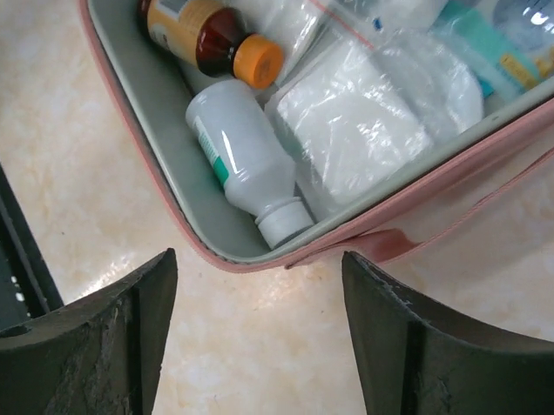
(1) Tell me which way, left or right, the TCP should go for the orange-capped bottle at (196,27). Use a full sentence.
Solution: Relative to the end effector, the orange-capped bottle at (196,27) falls on the left.
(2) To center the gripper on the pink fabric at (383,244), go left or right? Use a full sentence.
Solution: To grasp the pink fabric at (383,244), the jaws have to slide right.
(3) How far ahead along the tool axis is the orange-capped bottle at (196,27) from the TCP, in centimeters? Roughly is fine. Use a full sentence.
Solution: Along where the gripper points, the separation between its tips and the orange-capped bottle at (196,27) is 14 centimeters.
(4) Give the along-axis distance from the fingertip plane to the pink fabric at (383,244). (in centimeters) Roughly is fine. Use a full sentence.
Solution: In the gripper's forward direction, the gap from the tips to the pink fabric at (383,244) measures 5 centimeters.
